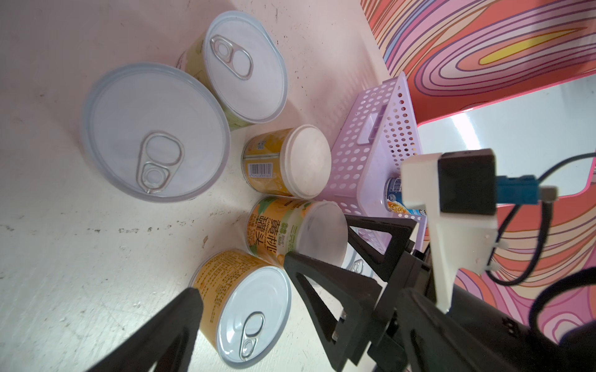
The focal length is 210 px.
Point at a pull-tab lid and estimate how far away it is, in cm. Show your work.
Location: (156, 130)
Opposite edges: (130, 194), (180, 70)
Size in pixels = sqrt((180 - 130)**2 + (194 - 70)**2) = 134 px
Real size ~ 7.3 cm
Depth = focal length * real size / size in pixels = 210 * 7.3 / 134 = 11.4 cm
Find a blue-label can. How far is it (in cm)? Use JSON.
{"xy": [394, 204], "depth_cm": 50.5}
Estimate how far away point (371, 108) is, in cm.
34.5
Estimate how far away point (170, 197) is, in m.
0.124
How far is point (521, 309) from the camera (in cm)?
60.1
